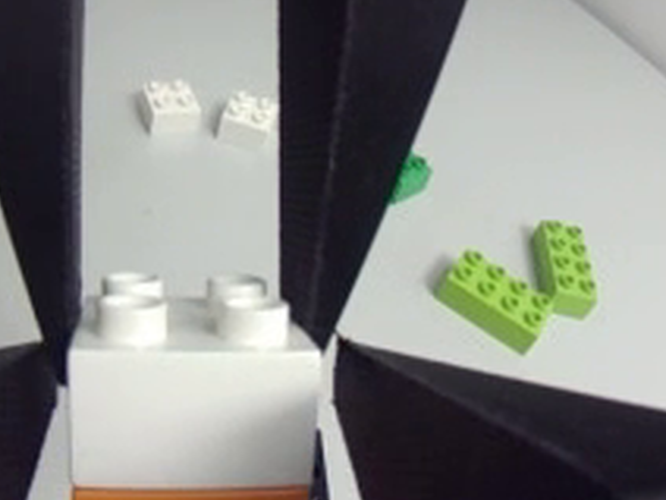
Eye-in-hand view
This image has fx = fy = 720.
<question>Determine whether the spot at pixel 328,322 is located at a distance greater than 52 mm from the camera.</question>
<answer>yes</answer>
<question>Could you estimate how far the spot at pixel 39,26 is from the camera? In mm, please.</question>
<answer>~75 mm</answer>
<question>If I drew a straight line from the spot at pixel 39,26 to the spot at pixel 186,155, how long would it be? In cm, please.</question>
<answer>~36.4 cm</answer>
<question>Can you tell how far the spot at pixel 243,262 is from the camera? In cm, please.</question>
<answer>~38.7 cm</answer>
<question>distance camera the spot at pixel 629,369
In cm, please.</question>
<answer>~41.5 cm</answer>
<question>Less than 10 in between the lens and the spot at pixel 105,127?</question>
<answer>no</answer>
